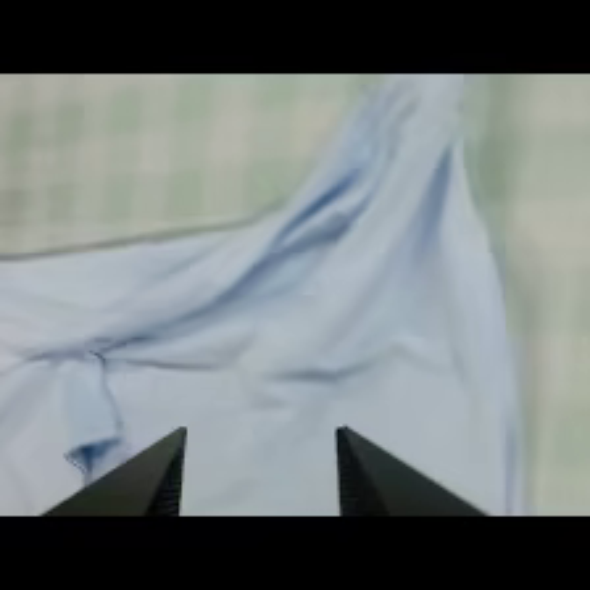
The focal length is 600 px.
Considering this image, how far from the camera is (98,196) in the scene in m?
0.524

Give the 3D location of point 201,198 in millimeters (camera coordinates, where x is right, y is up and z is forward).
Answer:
(-42, 99, 462)

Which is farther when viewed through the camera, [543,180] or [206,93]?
[206,93]

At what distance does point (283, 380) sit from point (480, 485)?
0.145 metres

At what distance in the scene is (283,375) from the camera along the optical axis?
0.427 m

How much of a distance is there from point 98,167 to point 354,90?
24.1 centimetres

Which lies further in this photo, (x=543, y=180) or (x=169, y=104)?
(x=169, y=104)

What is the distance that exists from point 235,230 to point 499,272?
0.187 m

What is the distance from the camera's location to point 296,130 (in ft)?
1.345

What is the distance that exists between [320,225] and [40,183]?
300 mm

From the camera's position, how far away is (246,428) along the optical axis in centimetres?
44.8

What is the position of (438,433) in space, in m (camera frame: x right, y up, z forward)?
(0.111, -0.064, 0.368)

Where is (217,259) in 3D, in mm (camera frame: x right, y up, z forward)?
(-29, 51, 449)

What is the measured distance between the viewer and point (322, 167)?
40.1 cm

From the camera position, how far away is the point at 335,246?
403 millimetres

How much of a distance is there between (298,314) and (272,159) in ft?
0.364

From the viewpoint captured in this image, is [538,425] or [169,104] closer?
[538,425]

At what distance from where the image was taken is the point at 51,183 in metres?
0.558

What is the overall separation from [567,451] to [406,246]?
147mm

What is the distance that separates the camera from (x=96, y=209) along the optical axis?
527 mm

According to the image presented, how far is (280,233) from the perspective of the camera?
1.368 ft
